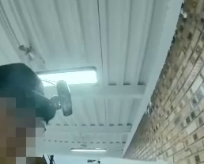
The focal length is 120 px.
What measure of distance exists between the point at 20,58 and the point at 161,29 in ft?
6.081

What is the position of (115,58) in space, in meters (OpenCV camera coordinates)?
(0.170, -0.312, 1.567)

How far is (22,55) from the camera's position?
1489 mm

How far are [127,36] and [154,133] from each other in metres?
1.140

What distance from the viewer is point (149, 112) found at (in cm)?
140.2

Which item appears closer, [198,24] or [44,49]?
[198,24]

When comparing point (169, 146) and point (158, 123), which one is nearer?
point (169, 146)

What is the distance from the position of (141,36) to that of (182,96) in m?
0.878

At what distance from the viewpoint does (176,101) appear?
0.806m

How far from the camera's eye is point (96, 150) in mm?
3773

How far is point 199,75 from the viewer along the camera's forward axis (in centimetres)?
56.6

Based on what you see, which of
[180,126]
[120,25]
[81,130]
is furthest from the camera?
[81,130]

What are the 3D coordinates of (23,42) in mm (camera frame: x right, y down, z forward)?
(-997, -536, 1363)

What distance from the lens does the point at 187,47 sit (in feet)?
2.206

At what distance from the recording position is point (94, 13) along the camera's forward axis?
119.4 cm

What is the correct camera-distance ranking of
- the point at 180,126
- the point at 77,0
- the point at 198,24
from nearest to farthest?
1. the point at 198,24
2. the point at 180,126
3. the point at 77,0

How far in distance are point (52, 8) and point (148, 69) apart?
142.8cm

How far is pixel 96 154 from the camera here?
395.2 cm

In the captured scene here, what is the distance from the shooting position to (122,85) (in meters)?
1.914

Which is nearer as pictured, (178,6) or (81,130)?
(178,6)

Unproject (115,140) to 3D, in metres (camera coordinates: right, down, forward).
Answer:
(0.450, 1.955, 3.683)

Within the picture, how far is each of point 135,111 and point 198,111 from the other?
194.6cm

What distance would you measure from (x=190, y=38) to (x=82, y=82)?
1028mm
